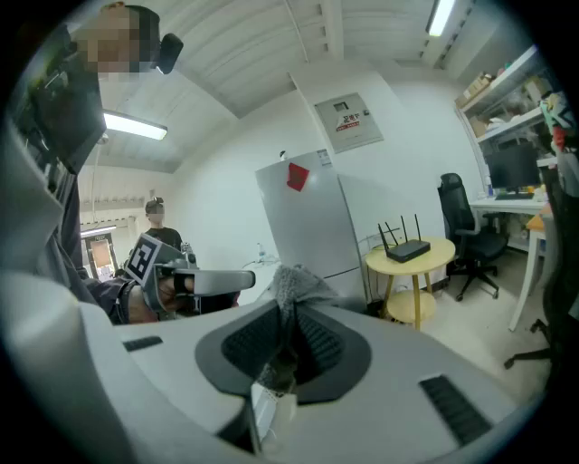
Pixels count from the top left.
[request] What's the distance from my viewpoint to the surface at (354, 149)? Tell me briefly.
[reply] From where the picture was taken, the surface at (354, 149) is about 1.044 m away.
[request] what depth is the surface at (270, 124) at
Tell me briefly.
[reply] Along the camera's viewing axis, the surface at (270, 124) is 1.386 m out.
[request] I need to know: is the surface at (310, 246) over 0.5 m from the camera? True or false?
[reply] True.
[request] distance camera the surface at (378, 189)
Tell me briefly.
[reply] The distance between the lens and the surface at (378, 189) is 1.042 m.
